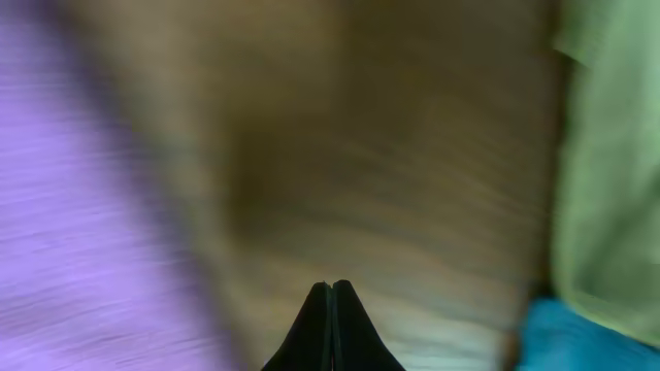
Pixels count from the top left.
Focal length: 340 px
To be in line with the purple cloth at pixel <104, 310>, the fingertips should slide 72 mm left.
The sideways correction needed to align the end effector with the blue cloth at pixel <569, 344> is 140 mm right.
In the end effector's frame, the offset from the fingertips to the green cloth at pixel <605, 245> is 157 mm right, 38 mm down and 85 mm forward.
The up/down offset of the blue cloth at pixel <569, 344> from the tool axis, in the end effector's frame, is 93 mm down.
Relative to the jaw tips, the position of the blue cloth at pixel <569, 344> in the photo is lower.
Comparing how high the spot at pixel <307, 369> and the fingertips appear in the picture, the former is lower.
